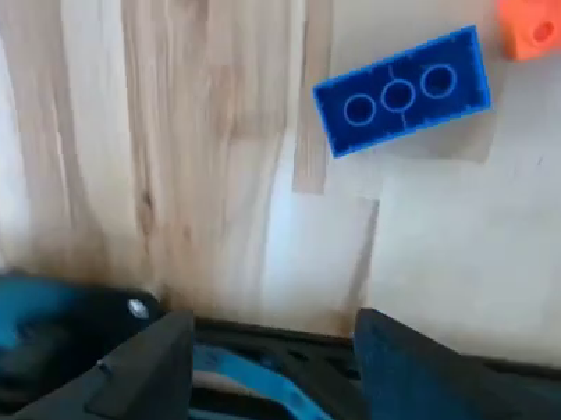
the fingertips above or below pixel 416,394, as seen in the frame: above
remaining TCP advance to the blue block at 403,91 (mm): 104
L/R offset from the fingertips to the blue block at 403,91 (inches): right 2.3
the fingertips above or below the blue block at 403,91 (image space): below
